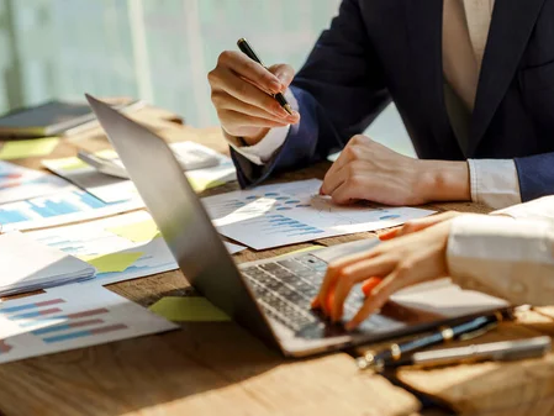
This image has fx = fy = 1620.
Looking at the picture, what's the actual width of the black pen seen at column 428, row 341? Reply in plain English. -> The true width of the black pen seen at column 428, row 341 is 1 cm.
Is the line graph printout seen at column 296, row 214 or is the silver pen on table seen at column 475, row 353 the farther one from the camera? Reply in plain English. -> Between the line graph printout seen at column 296, row 214 and the silver pen on table seen at column 475, row 353, the greater distance from the camera belongs to the line graph printout.
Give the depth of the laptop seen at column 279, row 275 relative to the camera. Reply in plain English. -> The laptop seen at column 279, row 275 sits 143 cm from the camera.
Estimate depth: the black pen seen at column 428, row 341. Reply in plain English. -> In camera coordinates, the black pen seen at column 428, row 341 has a depth of 126 cm.
